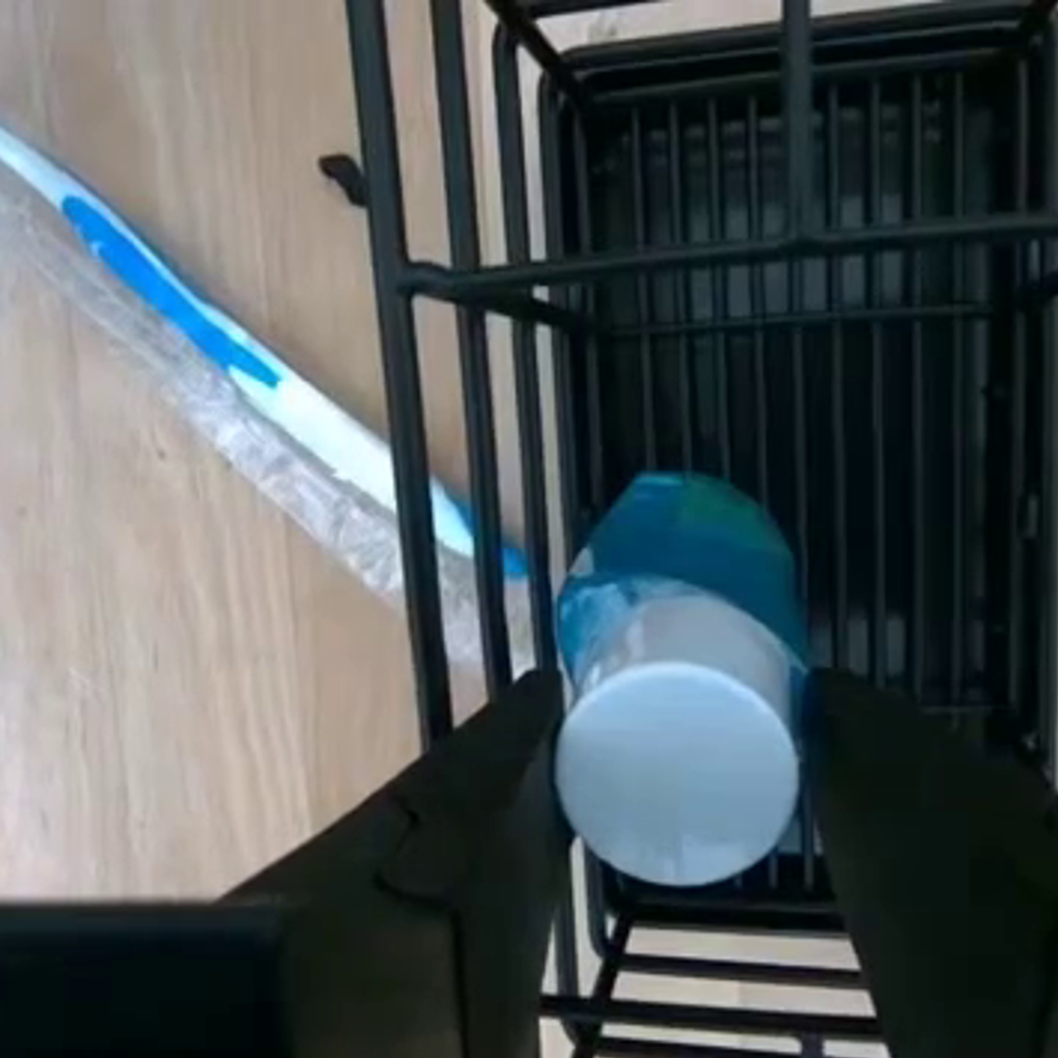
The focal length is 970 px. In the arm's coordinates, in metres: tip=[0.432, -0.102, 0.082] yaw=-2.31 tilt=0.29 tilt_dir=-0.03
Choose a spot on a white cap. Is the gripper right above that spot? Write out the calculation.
White cap: at (678, 755)
Where the gripper would land: (685, 704)
Offset right in the picture: about 0.001 m
Offset up in the picture: about 0.001 m
Picture right, in the arm's axes = (cos(yaw), sin(yaw)) = (cos(-2.31), sin(-2.31)) = (-0.674, -0.739)
Picture up, in the arm's axes = (-sin(yaw), cos(yaw)) = (0.739, -0.674)
Move = offset right * picture right + offset up * picture up = 0.001 * (-0.674, -0.739) + 0.001 * (0.739, -0.674) = (0.000, -0.001) m
Goal = tip + move = (0.432, -0.102) + (0.000, -0.001) = (0.432, -0.103) m
Distance to move = sqrt(0.000^2 + (-0.001)^2) = 0.001 m
Lined up (within 0.02 m)? 0.001 < 0.02, so yes
